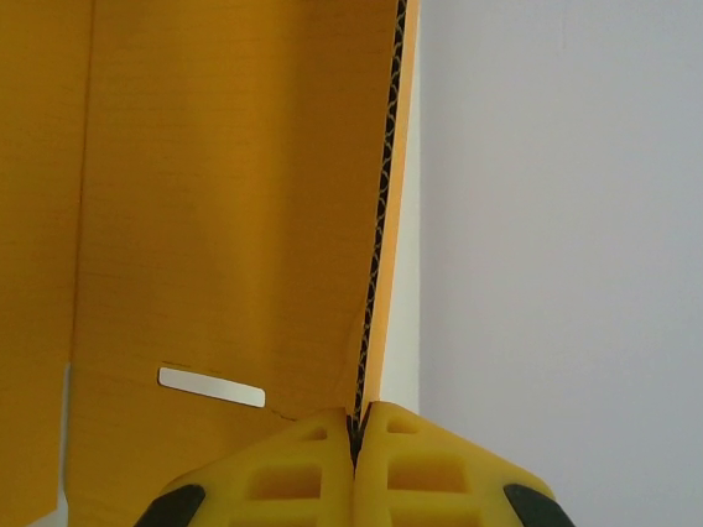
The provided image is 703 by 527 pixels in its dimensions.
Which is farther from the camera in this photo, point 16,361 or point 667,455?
point 667,455

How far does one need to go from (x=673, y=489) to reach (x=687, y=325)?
0.20 meters

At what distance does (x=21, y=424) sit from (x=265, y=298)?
80mm

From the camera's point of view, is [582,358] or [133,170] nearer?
[133,170]

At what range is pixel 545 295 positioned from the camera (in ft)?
1.64

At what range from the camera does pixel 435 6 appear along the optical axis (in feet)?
1.43

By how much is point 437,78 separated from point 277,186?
14.56 inches

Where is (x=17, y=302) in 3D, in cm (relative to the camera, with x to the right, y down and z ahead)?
(-9.4, 1.1, 13.5)

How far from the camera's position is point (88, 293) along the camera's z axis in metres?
0.15

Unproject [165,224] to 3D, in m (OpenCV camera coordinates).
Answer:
(-0.057, -0.012, 0.148)

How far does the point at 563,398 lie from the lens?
1.756 ft

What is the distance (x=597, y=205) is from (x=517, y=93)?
5.04 inches

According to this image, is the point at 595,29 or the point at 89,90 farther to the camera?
the point at 595,29

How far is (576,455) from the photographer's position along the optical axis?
1.817ft

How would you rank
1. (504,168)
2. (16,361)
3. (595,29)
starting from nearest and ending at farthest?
(16,361), (595,29), (504,168)

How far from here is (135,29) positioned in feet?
0.47

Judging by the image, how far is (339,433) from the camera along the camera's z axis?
80 millimetres

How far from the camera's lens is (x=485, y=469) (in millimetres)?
68

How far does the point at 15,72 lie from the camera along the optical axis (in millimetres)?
126

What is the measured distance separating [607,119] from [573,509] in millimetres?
452

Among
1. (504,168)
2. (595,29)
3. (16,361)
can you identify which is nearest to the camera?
(16,361)

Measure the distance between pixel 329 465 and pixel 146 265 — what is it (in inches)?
4.12

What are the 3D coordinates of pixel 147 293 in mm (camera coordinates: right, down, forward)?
(-64, 9, 151)
